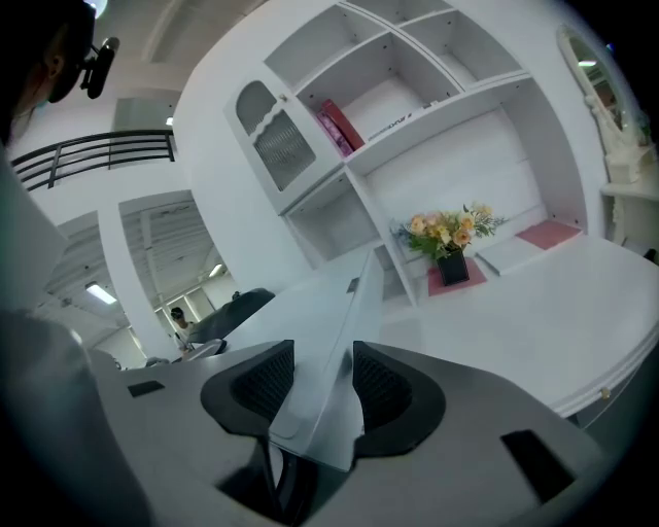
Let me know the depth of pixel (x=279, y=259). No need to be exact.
1029 mm
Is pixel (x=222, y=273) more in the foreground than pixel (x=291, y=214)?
no
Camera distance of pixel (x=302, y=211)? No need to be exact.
602 mm
